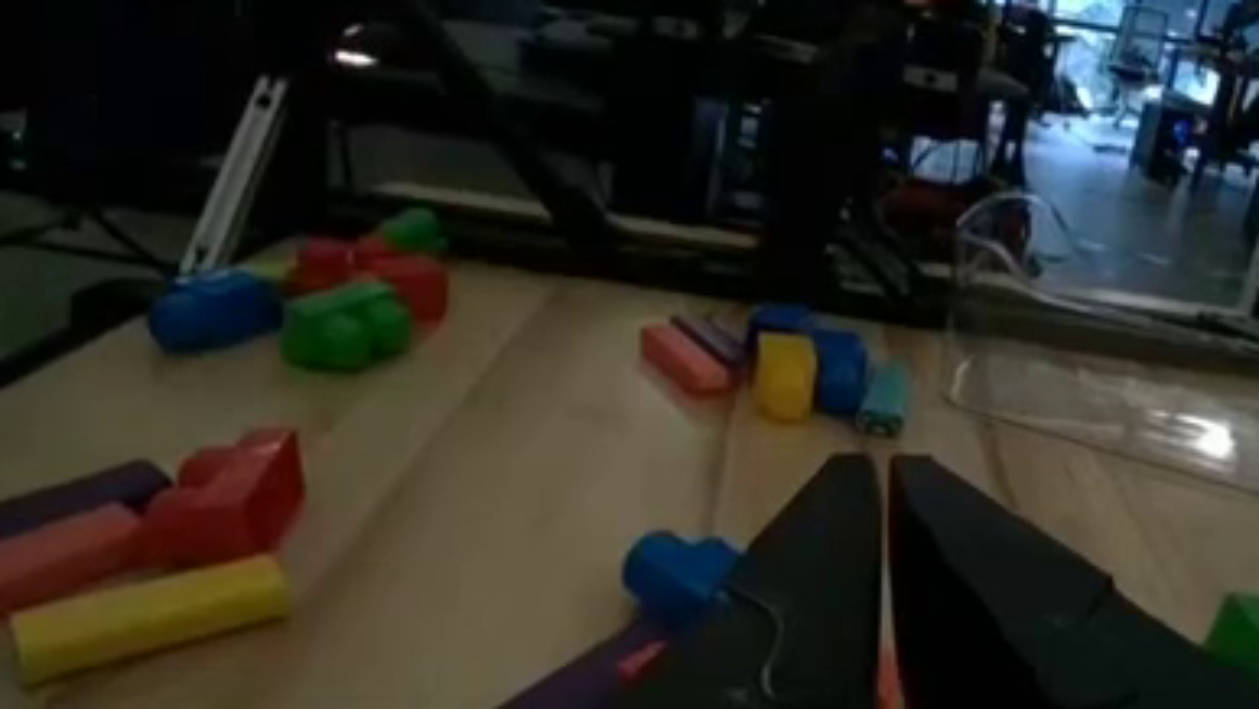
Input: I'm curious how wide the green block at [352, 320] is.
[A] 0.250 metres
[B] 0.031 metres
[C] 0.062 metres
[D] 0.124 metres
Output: C
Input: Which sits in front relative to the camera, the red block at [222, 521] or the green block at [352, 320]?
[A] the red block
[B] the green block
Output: A
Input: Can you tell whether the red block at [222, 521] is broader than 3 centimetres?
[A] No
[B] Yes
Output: B
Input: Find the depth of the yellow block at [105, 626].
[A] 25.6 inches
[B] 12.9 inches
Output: B
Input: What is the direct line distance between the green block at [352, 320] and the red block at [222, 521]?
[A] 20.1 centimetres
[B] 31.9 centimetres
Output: A
